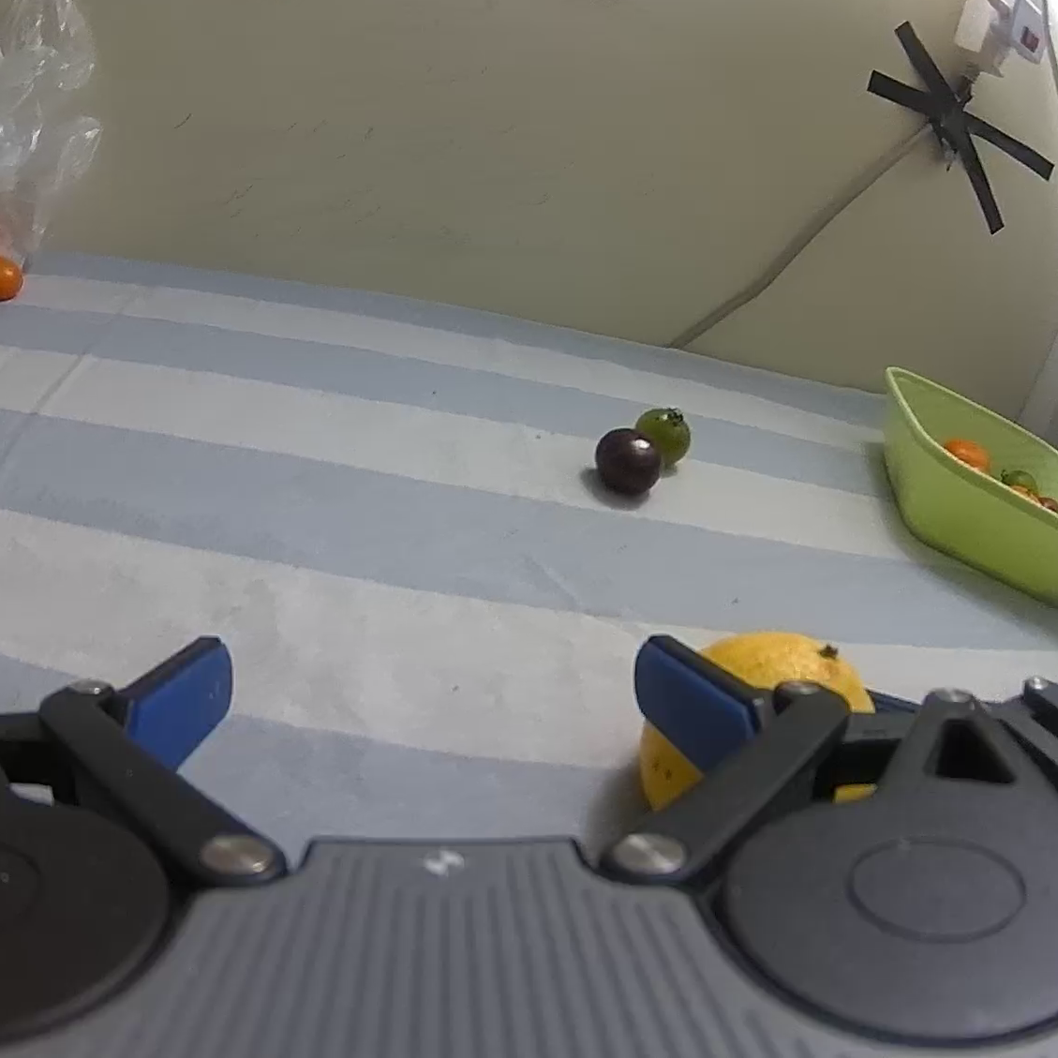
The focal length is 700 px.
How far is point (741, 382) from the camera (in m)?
0.46
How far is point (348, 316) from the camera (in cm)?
41.5
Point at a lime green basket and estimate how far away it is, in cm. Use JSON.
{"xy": [959, 510], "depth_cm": 28.7}
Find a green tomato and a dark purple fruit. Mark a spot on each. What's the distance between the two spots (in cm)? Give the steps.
Green tomato: at (662, 425), depth ≈ 30.9 cm
Dark purple fruit: at (625, 459), depth ≈ 28.6 cm
Offset in the image plane ≈ 2.9 cm
Depth offset = 30.9 − 28.6 = 2.3 cm
Distance = √(offset in the image plane² + depth offset²) = √(2.9² + 2.3²) = 3.7 cm
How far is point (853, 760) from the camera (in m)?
0.08
